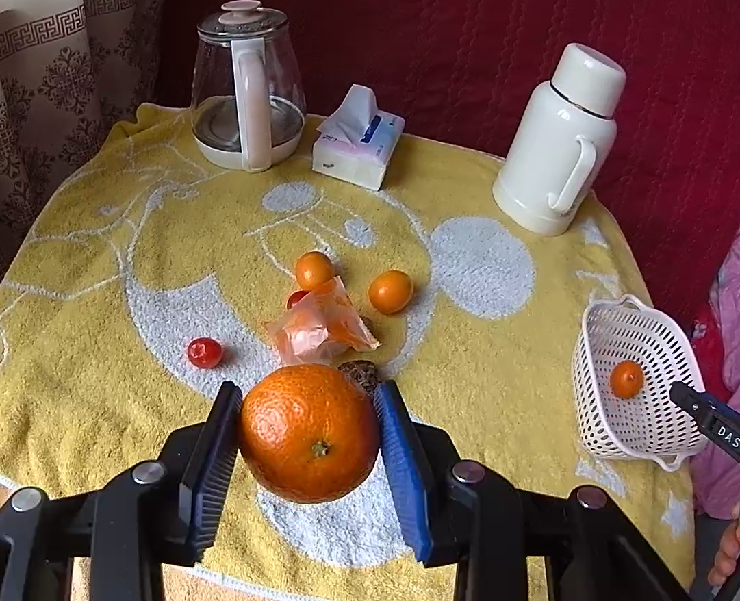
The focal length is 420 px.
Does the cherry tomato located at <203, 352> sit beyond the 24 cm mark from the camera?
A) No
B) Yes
B

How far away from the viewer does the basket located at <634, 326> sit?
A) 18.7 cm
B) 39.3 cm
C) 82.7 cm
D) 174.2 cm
B

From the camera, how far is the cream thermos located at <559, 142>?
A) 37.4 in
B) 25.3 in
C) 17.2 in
C

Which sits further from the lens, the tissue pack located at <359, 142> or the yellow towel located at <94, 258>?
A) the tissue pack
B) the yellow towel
A

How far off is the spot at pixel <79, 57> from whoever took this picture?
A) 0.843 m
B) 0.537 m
B

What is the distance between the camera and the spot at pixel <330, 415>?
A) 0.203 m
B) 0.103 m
B

